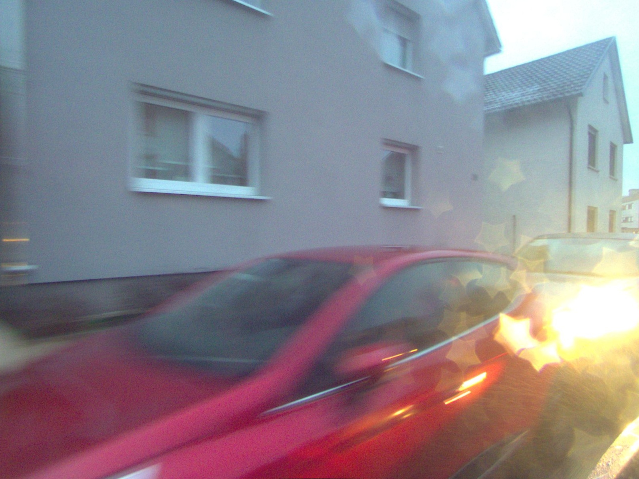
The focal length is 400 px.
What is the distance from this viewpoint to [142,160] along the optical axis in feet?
17.0

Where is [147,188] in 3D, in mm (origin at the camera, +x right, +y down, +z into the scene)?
(-2302, -658, 5270)

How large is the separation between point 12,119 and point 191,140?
2.11m

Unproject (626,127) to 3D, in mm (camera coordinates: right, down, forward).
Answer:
(13914, -4889, 18029)

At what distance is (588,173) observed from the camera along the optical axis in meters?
13.5

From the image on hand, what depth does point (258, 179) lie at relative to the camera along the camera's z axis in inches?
249

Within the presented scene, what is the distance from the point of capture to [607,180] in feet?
50.6

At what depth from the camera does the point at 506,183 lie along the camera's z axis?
1463 centimetres

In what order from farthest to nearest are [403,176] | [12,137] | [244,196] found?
[403,176]
[244,196]
[12,137]

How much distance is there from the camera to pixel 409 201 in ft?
28.7

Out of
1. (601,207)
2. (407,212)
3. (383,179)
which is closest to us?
(383,179)

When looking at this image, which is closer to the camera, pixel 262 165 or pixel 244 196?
pixel 244 196

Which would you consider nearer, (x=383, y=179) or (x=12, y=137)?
(x=12, y=137)

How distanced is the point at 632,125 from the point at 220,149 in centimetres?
2014

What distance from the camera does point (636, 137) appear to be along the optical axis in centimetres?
1853

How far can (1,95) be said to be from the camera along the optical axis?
3.68m

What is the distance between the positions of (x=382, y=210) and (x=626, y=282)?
4.43 metres

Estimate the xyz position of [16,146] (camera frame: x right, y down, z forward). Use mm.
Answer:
(-3138, -928, 4080)

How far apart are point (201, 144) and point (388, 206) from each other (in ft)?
12.8

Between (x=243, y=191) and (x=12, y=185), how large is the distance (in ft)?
9.50

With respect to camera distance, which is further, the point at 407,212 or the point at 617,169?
the point at 617,169

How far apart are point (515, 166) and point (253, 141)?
11.5m

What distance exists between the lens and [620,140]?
56.5ft
